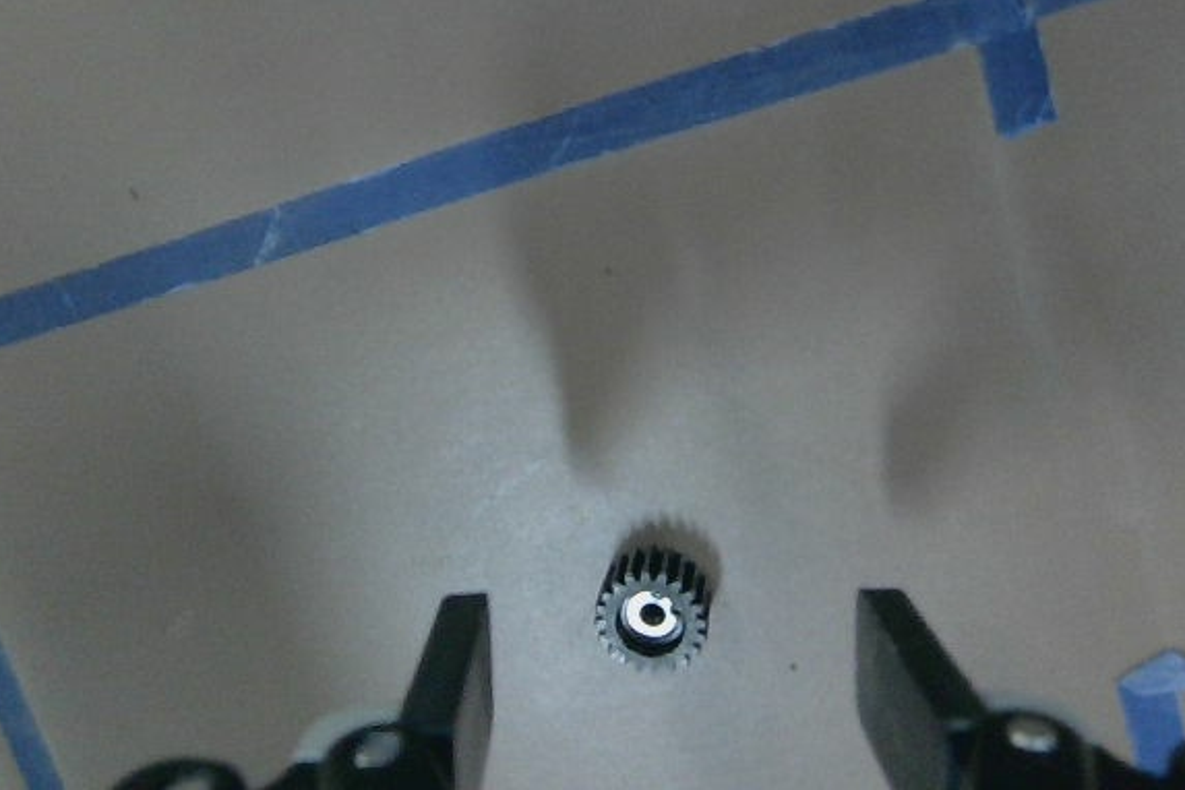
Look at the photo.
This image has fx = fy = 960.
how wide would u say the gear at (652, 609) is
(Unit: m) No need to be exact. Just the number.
0.02

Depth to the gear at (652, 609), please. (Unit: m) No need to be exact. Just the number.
0.19

